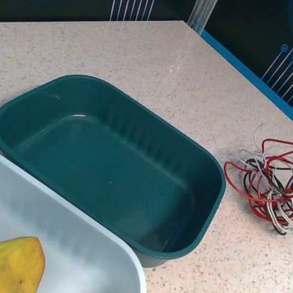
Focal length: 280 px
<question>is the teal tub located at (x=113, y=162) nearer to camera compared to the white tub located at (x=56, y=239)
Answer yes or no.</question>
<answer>No</answer>
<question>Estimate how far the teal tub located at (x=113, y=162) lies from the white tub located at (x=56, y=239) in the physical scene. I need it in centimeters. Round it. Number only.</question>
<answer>13</answer>
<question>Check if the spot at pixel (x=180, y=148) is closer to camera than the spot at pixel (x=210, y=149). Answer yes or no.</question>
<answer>Yes</answer>
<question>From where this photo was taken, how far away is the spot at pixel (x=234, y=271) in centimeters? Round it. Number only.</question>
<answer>33</answer>
